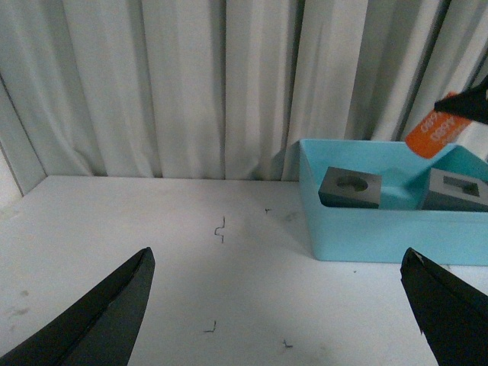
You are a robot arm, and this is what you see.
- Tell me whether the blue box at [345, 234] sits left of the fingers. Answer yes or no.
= no
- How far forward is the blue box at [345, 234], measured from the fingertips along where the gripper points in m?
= 0.254
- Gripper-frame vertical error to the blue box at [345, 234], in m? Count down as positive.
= 0.197
